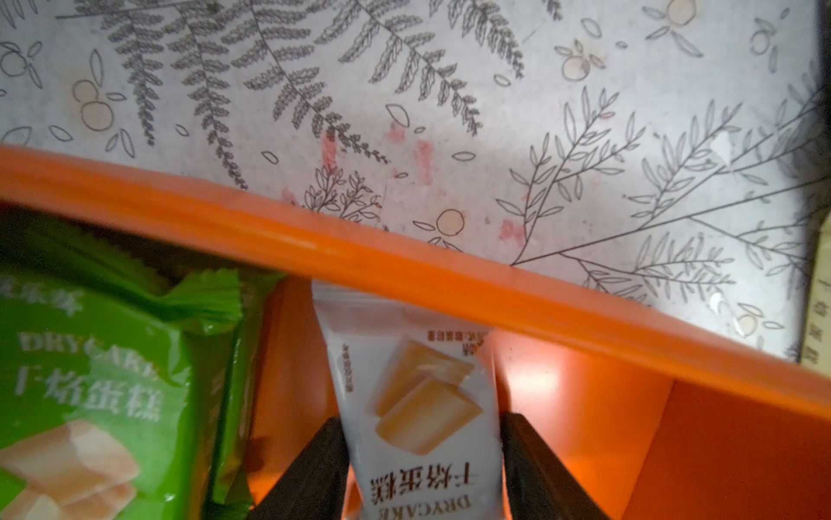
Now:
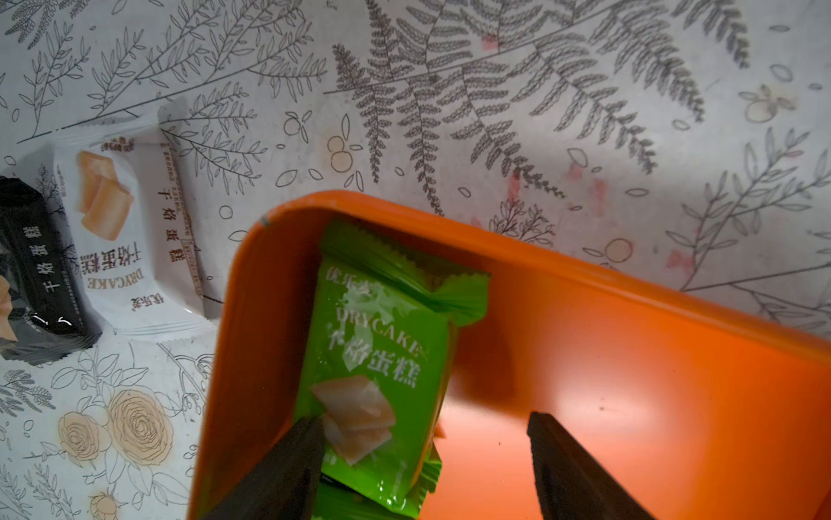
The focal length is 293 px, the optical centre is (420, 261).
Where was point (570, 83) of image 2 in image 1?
[382, 25]
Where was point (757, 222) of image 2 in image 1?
[579, 187]
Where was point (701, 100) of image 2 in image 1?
[520, 53]
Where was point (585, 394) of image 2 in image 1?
hidden
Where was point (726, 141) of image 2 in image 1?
[545, 99]
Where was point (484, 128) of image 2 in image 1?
[286, 75]
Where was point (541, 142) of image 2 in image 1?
[356, 95]
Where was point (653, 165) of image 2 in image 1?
[478, 126]
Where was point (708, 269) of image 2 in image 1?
[538, 239]
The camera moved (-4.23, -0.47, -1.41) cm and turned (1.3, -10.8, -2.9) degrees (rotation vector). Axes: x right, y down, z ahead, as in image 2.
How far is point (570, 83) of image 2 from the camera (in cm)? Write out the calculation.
In image 1: (382, 25)
Lens distortion: small, but non-square pixels can throw off triangulation
Depth ~ 9.8 cm
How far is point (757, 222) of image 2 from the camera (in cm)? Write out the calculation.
In image 1: (579, 187)
Lens distortion: small
Corrected for the turn = (579, 187) rotated by (-1.3, 10.8, 2.9) degrees = (663, 195)
Shift in x = 663 - 757 = -94 px
Pixels from centre = 663 - 420 = 243 px
Depth = (focal length * move right - pixels from centre * move ahead) / shift = (293 * (-4.23) - 243 * (-1.41)) / (-94) = (-1239.39 - (-342.63)) / (-94) = -896.76 / (-94) = 9.5 cm
